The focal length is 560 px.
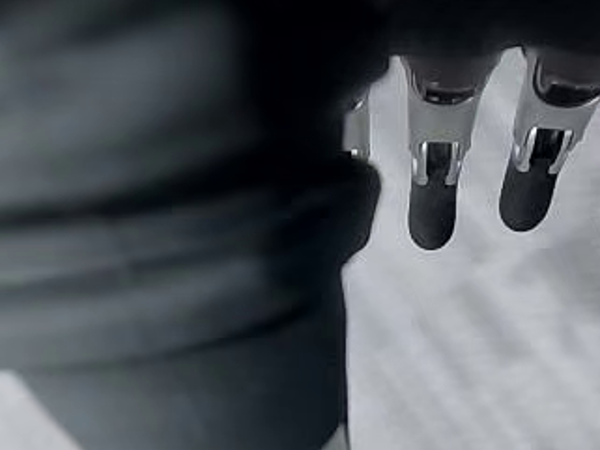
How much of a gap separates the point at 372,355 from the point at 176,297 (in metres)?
0.693

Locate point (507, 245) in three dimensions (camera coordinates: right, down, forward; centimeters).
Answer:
(24.2, 2.0, 64.1)

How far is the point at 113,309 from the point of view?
0.221ft

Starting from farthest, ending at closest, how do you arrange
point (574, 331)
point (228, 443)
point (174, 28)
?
point (574, 331) > point (228, 443) > point (174, 28)

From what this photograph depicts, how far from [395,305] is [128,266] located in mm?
674

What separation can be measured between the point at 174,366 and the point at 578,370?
0.616 metres

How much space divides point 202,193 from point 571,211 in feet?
2.038

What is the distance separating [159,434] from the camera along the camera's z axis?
0.080 meters

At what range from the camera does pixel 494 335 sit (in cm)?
63.9

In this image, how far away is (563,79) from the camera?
126 mm

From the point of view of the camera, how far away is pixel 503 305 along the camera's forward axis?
63.5 centimetres

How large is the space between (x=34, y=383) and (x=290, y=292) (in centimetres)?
3.8

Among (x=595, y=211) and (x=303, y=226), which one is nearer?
(x=303, y=226)

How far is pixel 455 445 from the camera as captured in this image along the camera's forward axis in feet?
2.126

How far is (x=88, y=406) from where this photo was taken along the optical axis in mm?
79

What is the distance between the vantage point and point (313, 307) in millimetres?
71

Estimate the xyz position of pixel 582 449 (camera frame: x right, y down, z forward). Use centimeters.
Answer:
(31.3, 24.6, 56.4)

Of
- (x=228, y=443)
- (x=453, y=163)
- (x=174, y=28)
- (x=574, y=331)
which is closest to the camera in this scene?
(x=174, y=28)

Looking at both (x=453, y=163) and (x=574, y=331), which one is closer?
(x=453, y=163)

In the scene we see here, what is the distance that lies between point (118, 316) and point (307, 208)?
0.025 meters

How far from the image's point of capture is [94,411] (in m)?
0.080

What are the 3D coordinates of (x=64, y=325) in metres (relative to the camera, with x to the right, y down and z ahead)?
(-0.027, 0.012, 0.069)

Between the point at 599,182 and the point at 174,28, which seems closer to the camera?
the point at 174,28
